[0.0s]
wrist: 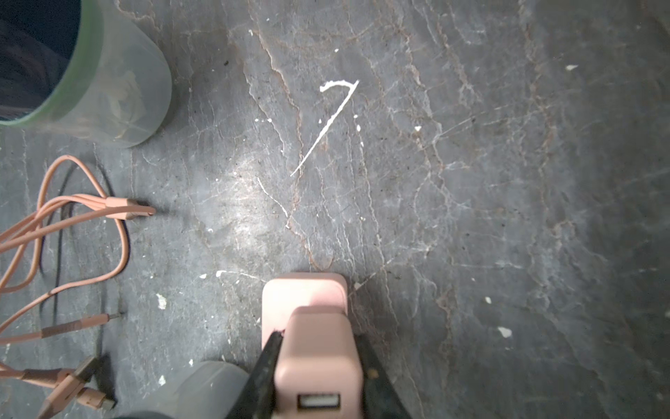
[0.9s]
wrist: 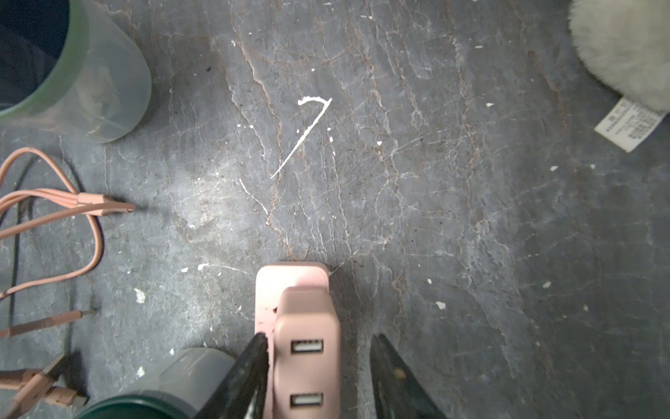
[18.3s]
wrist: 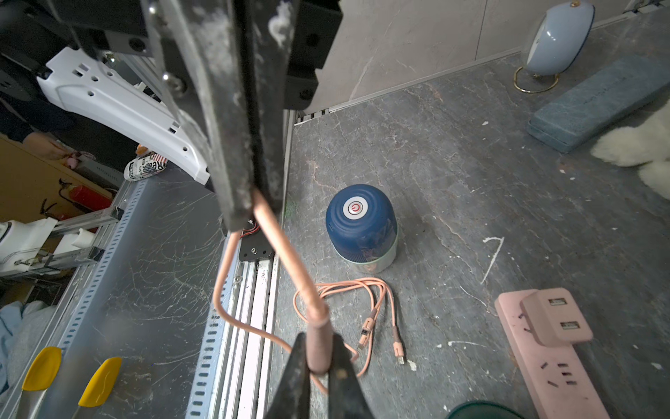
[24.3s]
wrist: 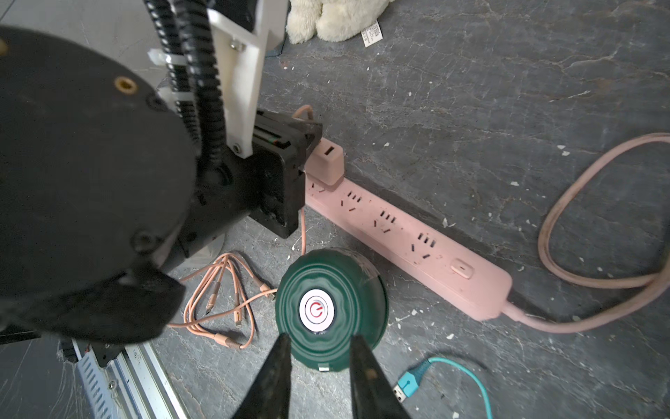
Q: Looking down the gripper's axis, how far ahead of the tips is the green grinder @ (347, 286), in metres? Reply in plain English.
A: Roughly 0.059m ahead of the tips.
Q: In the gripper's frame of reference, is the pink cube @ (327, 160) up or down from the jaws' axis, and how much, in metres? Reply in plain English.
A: Estimate: 0.026m up.
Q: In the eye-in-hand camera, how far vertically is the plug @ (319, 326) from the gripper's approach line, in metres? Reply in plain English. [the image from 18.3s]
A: About 0.028m up.
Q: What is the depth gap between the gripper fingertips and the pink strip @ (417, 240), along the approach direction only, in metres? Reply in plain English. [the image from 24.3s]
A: Something like 0.122m.
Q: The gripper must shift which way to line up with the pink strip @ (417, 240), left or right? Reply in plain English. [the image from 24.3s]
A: Right, as far as I can tell.
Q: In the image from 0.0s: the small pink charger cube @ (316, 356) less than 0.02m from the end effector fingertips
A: No.
